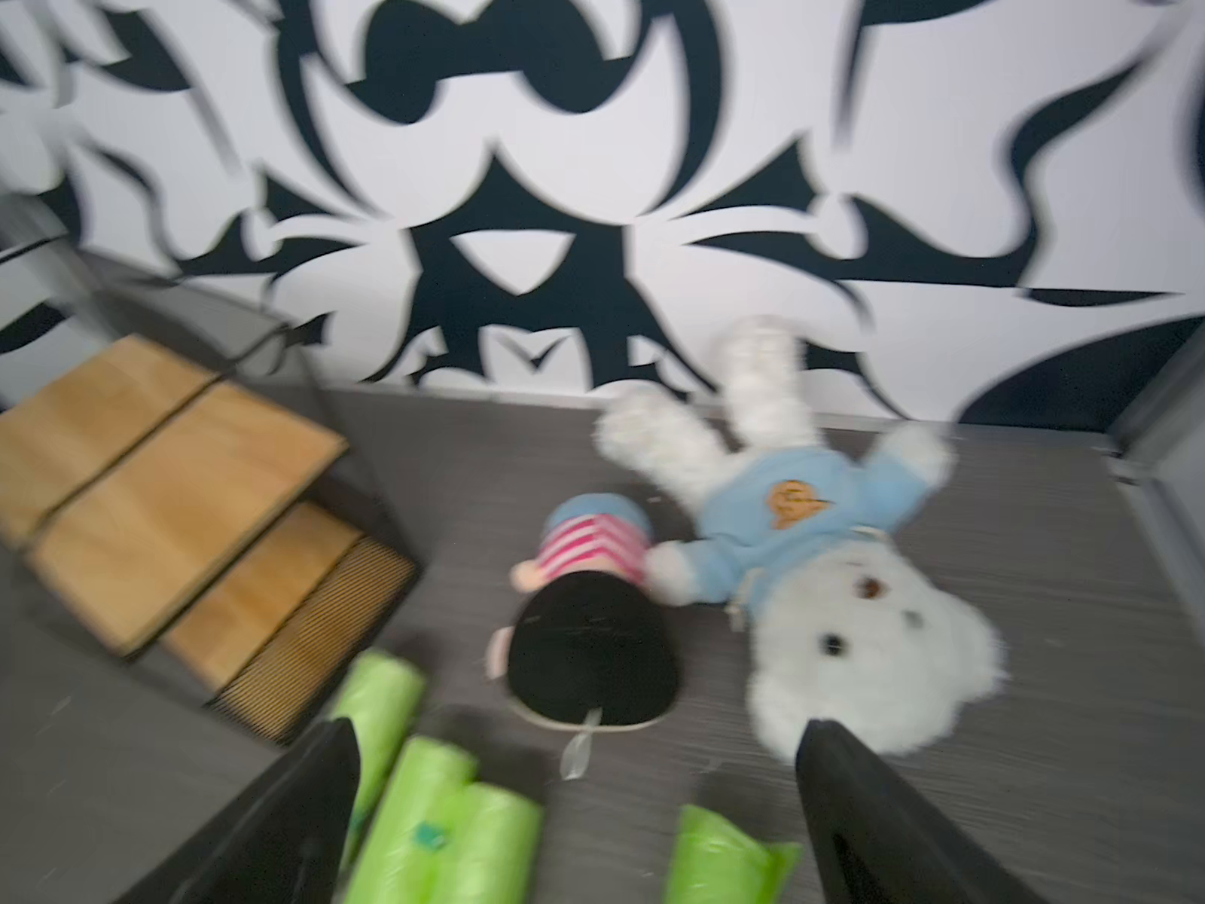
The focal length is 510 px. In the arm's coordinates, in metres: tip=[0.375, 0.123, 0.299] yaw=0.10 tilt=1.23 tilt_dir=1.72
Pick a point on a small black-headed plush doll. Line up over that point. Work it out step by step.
Small black-headed plush doll: at (585, 664)
Going straight down, the gripper lands at: (656, 901)
Gap right in the image ≈ -0.030 m
Gap up in the image ≈ 0.095 m
Image right, in the arm's axes = (cos(yaw), sin(yaw)) = (cos(0.10), sin(0.10)) = (0.995, 0.100)
Image up, in the arm's axes = (-sin(yaw), cos(yaw)) = (-0.100, 0.995)
Move = gap right × image right + gap up × image up = -0.030 × (0.995, 0.100) + 0.095 × (-0.100, 0.995) = (-0.039, 0.092) m
Target = tip + move = (0.375, 0.123) + (-0.039, 0.092) = (0.336, 0.215) m
Distance to move = √((-0.039)² + 0.092²) = 0.100 m
Lined up already (within 0.02 m)? 0.100 ≥ 0.02, so no
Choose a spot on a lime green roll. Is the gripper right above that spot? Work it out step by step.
Lime green roll: at (485, 871)
Going straight down, the gripper lands at: (656, 901)
Gap right in the image ≈ -0.093 m
Gap up in the image ≈ 0.009 m
Image right, in the arm's axes = (cos(yaw), sin(yaw)) = (cos(0.10), sin(0.10)) = (0.995, 0.100)
Image up, in the arm's axes = (-sin(yaw), cos(yaw)) = (-0.100, 0.995)
Move = gap right × image right + gap up × image up = -0.093 × (0.995, 0.100) + 0.009 × (-0.100, 0.995) = (-0.093, 0.000) m
Target = tip + move = (0.375, 0.123) + (-0.093, 0.000) = (0.282, 0.123) m
Distance to move = √((-0.093)² + 0.000²) = 0.093 m
Lined up (within 0.02 m)? 0.093 ≥ 0.02, so no
